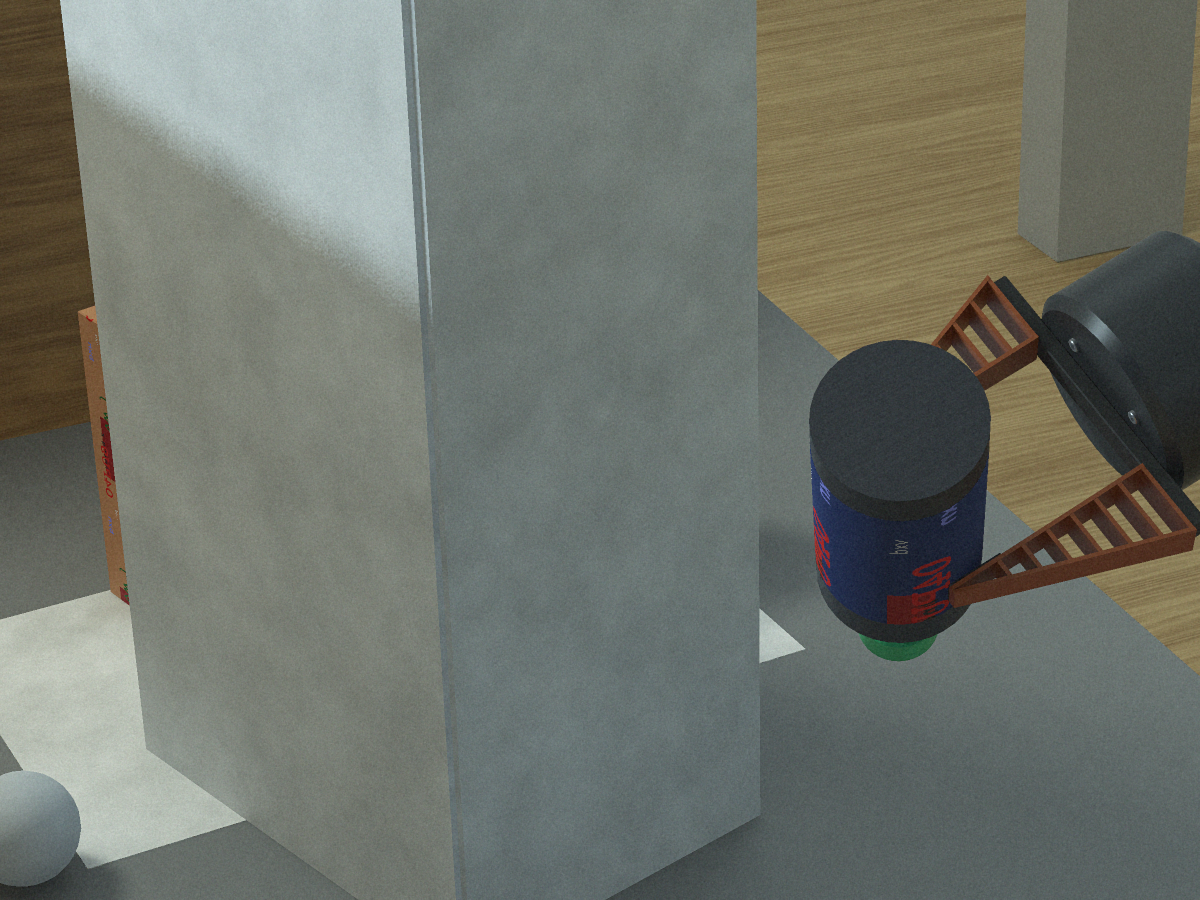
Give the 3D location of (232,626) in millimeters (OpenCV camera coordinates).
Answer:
(-180, 87, 1528)

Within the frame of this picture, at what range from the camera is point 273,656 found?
4.941ft

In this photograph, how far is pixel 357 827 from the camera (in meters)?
1.499

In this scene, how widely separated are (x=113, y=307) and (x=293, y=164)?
20.4 cm

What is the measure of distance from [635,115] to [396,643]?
265 millimetres

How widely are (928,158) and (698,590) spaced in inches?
112.02

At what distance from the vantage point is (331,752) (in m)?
1.494

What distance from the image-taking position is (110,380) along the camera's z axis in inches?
60.62

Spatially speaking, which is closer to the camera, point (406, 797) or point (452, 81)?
point (452, 81)

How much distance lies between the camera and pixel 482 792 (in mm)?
1431

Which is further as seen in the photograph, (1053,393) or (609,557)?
(1053,393)

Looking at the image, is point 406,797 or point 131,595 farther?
point 131,595

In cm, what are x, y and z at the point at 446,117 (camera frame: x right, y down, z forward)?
(-6.3, -13.6, 127.6)

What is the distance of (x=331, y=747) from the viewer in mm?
1492

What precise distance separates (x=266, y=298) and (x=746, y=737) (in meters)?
0.341

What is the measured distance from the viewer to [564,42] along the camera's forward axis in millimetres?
1306

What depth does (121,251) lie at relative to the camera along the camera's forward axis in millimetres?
1488
